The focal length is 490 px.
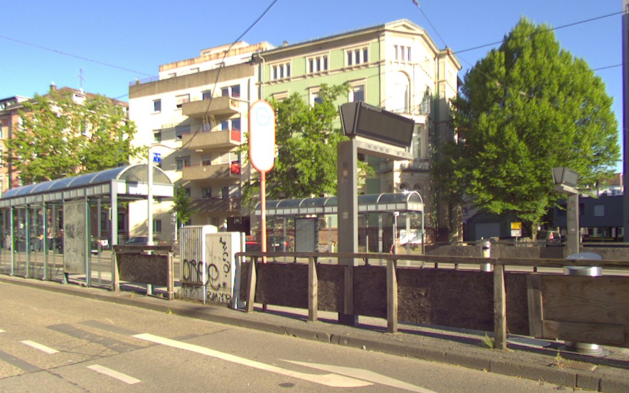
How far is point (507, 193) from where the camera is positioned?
29567 mm

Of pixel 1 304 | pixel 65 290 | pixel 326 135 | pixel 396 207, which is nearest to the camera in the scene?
pixel 1 304

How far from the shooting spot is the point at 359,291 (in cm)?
681

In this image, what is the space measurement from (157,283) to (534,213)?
29.3 metres

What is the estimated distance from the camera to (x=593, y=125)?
30.4 m

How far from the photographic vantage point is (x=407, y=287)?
6.31 meters

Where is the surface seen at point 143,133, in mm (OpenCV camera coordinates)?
(-16373, -5802, 47338)

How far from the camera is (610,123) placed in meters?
30.9

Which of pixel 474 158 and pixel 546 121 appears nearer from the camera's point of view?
pixel 546 121

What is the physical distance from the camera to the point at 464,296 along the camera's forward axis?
5.80 m

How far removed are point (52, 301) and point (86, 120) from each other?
37408mm

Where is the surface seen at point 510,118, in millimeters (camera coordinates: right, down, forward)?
(11619, -4462, 29439)

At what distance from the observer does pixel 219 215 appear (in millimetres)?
42414

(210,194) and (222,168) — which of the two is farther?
(210,194)

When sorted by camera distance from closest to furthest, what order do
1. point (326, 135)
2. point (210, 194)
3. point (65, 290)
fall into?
point (65, 290) < point (326, 135) < point (210, 194)

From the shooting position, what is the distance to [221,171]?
134 ft

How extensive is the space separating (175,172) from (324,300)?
4026 cm

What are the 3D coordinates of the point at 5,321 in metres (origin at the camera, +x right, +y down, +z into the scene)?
(-5.31, 2.10, 8.33)

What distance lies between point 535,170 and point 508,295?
26.2 m

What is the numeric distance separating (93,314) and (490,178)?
25.2 metres

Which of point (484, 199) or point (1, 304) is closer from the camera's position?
point (1, 304)

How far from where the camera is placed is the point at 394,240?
20021 millimetres

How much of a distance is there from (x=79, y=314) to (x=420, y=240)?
28167mm
